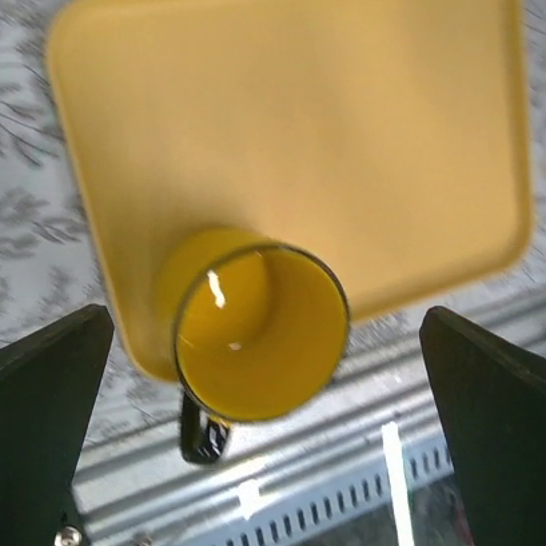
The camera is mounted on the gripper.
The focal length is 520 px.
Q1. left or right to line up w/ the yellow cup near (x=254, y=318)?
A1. Hmm, left.

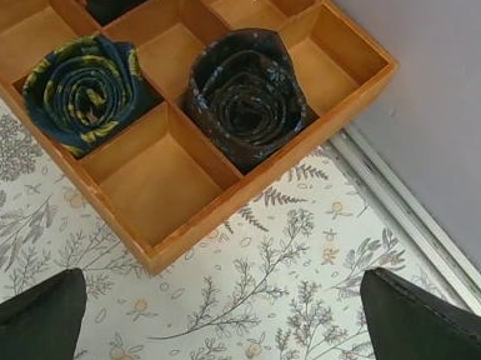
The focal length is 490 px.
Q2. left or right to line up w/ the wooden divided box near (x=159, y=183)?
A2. Hmm, left.

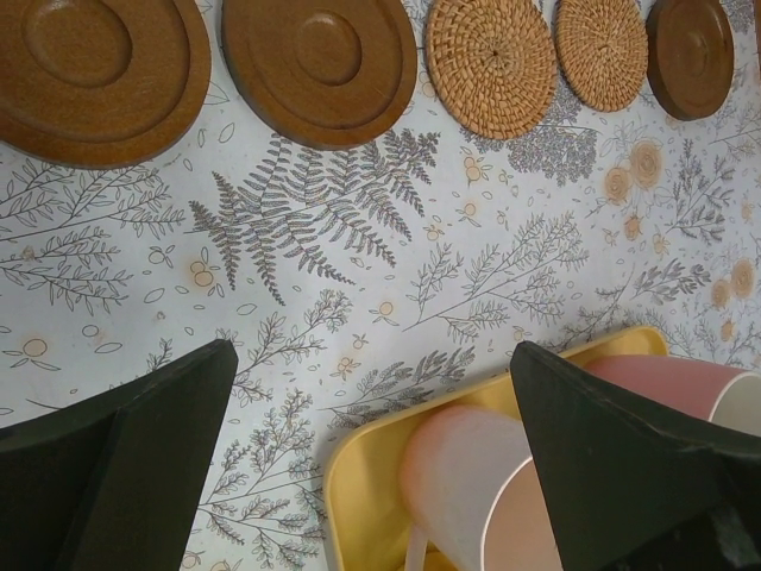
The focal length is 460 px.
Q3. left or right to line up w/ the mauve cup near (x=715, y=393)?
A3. Hmm, right.

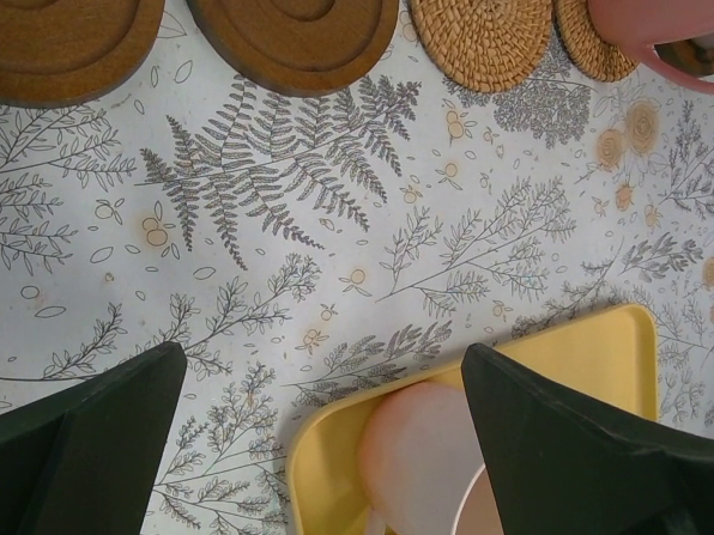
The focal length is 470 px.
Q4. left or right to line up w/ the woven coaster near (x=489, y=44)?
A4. Hmm, right.

